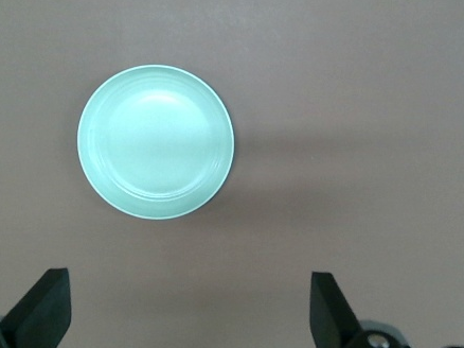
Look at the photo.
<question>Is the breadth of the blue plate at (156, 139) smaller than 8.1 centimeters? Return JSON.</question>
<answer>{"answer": false}</answer>
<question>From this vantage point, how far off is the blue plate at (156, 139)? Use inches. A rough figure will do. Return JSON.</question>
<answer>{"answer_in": 21}</answer>
